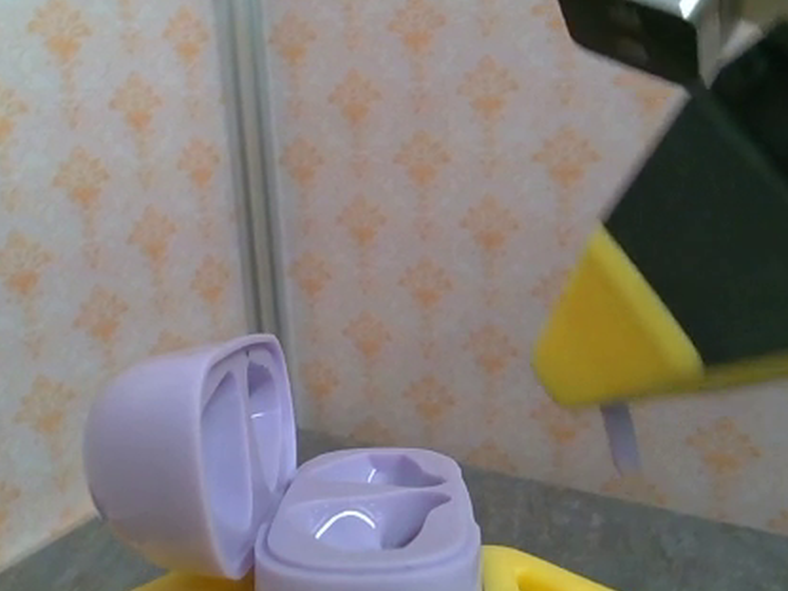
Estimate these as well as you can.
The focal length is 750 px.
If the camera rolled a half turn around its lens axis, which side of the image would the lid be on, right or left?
Right
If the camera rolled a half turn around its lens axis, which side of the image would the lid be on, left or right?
Right
